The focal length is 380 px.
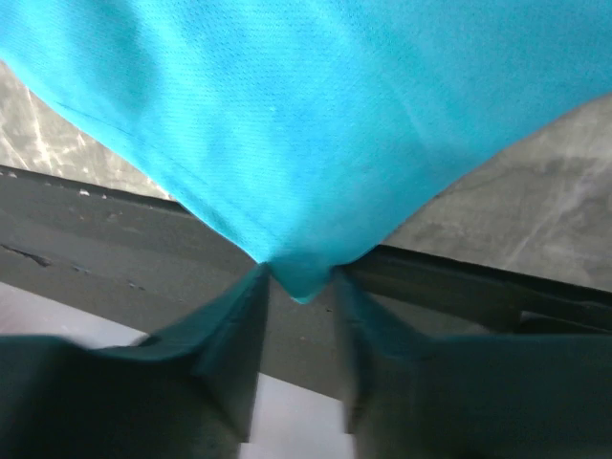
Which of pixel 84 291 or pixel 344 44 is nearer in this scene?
pixel 344 44

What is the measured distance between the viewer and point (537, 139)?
0.302 feet

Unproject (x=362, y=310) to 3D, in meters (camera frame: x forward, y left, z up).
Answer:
(0.097, -0.013, -0.021)

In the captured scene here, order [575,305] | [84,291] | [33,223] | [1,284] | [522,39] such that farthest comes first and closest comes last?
[1,284] → [84,291] → [33,223] → [575,305] → [522,39]

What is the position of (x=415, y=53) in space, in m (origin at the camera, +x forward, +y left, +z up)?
(0.085, -0.023, 0.040)

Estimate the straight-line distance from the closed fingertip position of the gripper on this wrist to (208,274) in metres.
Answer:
0.06

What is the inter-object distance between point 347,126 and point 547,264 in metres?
0.07

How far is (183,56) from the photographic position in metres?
0.11

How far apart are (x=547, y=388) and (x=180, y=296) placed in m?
0.20

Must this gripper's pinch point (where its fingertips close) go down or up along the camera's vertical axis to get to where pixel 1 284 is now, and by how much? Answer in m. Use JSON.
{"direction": "down", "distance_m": 0.030}

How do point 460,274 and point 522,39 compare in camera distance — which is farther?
point 460,274

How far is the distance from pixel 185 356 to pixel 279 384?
0.19 meters

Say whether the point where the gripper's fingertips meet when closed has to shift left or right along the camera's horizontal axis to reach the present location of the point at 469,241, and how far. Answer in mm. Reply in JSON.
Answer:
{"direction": "right", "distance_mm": 54}

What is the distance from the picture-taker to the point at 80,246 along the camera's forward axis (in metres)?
0.22

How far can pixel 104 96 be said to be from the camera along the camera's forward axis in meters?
0.12

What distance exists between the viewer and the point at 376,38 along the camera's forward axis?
87 mm

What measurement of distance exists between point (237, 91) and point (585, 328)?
0.435 feet

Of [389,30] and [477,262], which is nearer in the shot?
[389,30]

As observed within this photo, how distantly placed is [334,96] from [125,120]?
0.247 ft

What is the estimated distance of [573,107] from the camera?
83 millimetres

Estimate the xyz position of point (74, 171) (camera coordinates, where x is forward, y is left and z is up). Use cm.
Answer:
(17.7, 11.4, 2.7)

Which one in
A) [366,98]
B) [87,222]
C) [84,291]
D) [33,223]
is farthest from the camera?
[84,291]

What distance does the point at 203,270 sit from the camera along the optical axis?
0.18m

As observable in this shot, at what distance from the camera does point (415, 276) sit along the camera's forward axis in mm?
136

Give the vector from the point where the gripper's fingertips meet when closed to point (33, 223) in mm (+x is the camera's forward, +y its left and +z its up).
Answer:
(74, 162, 21)

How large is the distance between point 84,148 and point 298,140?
109 mm

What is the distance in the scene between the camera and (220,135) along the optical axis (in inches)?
4.81
